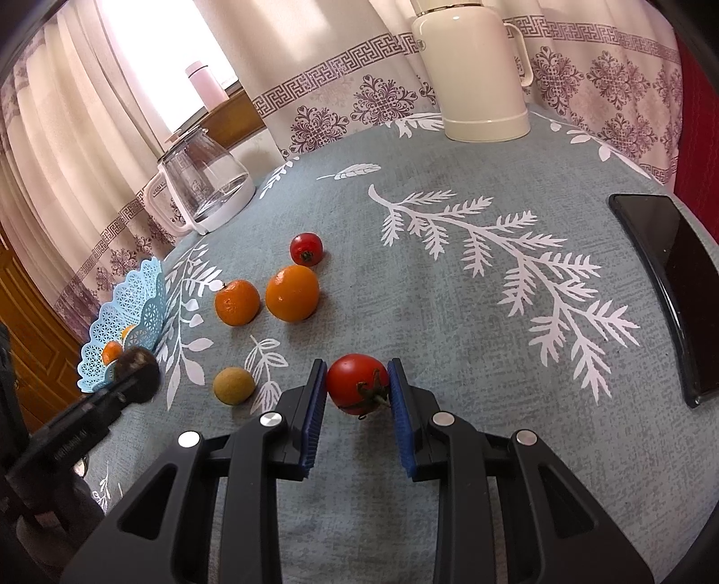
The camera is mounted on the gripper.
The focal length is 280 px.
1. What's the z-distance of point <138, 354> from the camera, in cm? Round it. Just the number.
15
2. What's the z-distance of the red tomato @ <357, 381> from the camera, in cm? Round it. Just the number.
11
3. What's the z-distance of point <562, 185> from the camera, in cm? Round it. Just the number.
17
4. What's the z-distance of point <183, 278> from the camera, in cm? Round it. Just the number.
36
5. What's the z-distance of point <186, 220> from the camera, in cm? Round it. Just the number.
45
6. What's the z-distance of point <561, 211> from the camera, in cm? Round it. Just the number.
16
